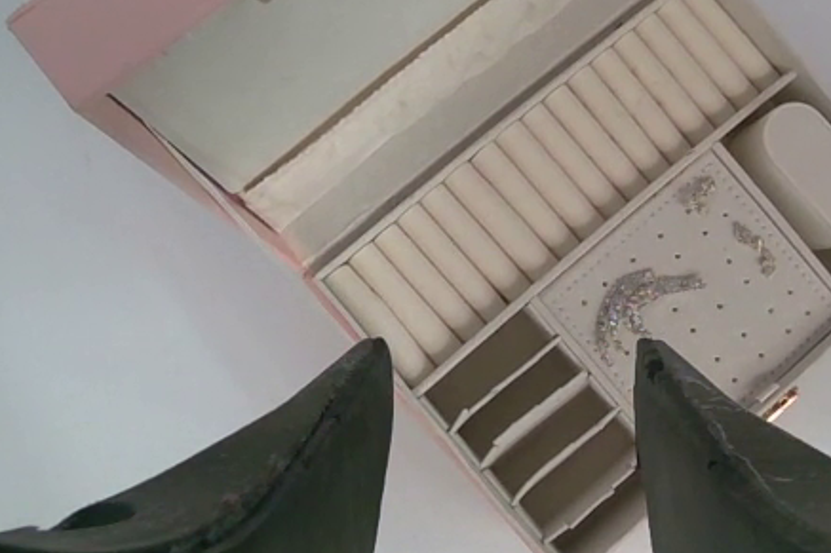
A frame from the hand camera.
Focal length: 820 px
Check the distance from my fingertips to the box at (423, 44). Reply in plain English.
The gap between the jaw tips and the box at (423, 44) is about 18 cm.
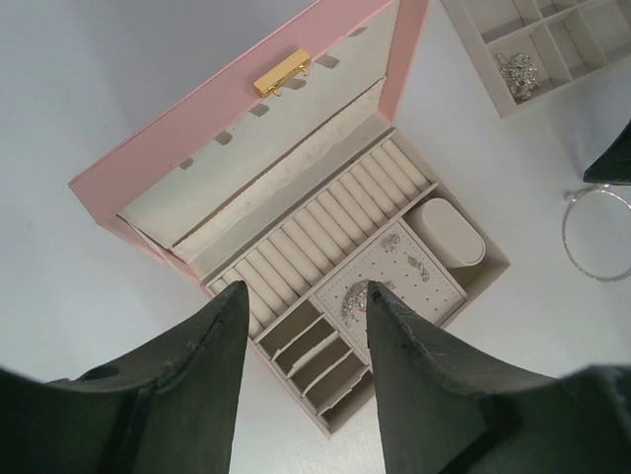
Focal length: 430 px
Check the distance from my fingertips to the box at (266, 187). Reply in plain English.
The gap between the jaw tips and the box at (266, 187) is about 20 cm.
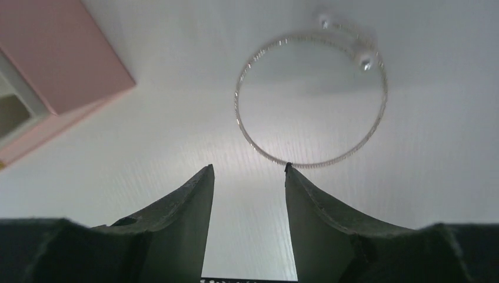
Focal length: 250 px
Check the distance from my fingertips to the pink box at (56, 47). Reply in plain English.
The gap between the jaw tips and the pink box at (56, 47) is about 14 cm.
